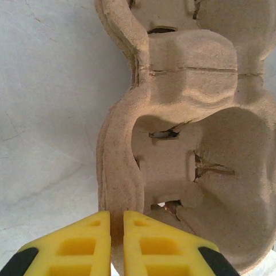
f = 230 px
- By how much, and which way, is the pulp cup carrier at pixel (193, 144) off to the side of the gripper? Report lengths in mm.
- 53 mm right
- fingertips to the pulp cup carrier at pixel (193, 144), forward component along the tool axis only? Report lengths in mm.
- 69 mm
